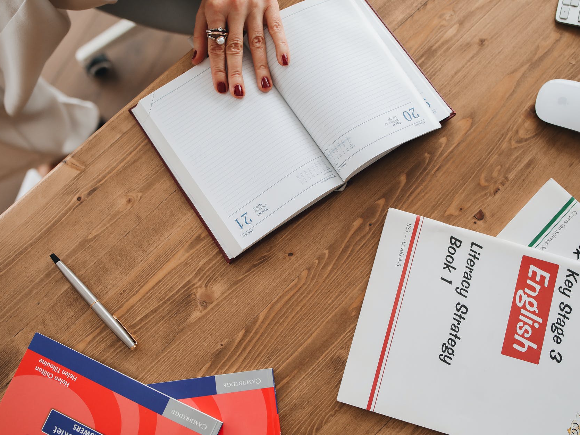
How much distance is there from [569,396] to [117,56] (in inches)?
57.8

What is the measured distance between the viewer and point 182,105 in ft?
2.01

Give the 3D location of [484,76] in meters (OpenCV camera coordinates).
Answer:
(0.31, -0.22, 0.63)

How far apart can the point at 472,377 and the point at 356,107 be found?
399 mm

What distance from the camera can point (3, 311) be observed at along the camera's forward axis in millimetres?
583

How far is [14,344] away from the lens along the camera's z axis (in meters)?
0.58

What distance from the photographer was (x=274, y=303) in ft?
1.90

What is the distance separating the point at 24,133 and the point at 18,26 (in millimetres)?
312

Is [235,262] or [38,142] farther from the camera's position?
[38,142]

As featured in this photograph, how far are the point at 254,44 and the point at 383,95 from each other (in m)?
0.21

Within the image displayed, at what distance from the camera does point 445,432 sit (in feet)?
1.74

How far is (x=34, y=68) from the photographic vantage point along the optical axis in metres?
0.72

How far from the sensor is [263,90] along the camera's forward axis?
1.99 ft

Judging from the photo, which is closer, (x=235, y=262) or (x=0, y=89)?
(x=235, y=262)

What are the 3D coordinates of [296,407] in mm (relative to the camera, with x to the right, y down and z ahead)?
(9, 259, 552)

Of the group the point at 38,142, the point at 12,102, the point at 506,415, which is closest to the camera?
the point at 506,415

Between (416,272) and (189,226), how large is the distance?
1.10 ft

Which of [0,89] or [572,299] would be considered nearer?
[572,299]

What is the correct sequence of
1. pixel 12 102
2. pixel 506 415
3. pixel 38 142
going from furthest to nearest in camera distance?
1. pixel 38 142
2. pixel 12 102
3. pixel 506 415

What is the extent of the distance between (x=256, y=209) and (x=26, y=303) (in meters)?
0.36

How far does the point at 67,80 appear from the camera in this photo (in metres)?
1.35

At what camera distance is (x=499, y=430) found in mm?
524

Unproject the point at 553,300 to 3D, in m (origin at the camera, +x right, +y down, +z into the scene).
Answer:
(0.36, 0.11, 0.55)
